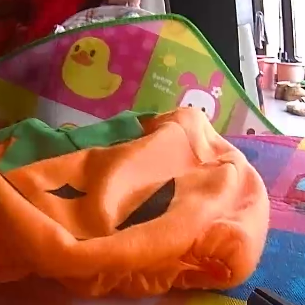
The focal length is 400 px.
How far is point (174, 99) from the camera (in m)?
0.747
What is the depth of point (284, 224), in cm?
31.6
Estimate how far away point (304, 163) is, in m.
0.418
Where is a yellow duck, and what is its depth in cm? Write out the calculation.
Location: (89, 64)
Edges: (63, 80), (109, 61)
Span in the image = √((109 − 63)² + (80 − 61)²) = 50 px
True span ≈ 9.7 cm
Depth = focal length × true span ÷ span in the image = 400 × 9.7 ÷ 50 = 77.6 cm
